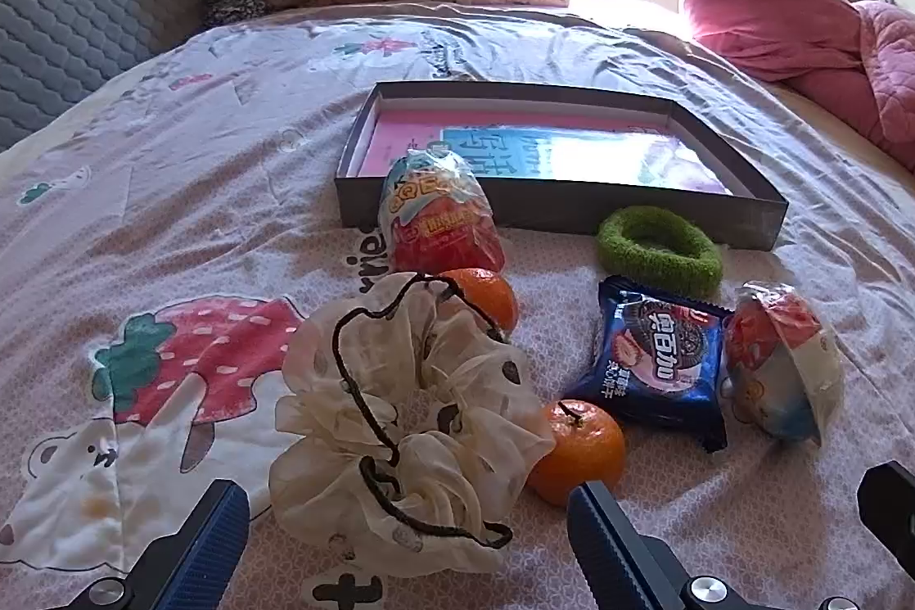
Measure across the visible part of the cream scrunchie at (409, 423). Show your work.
Real span: about 8.2 cm
Edge pixels: (281, 370), (524, 478)
Span in pixels = sqrt((524 - 281)^2 + (478 - 370)^2) = 266 px
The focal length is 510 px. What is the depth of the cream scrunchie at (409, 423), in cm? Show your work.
Depth = focal length * real span / span in pixels = 510 * 8.2 / 266 = 15.7 cm
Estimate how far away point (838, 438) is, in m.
0.172
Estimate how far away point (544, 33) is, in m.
0.699
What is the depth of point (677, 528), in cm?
14.7
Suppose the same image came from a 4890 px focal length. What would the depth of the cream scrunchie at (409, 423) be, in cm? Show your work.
Depth = focal length * real span / span in pixels = 4890 * 8.2 / 266 = 150.7 cm
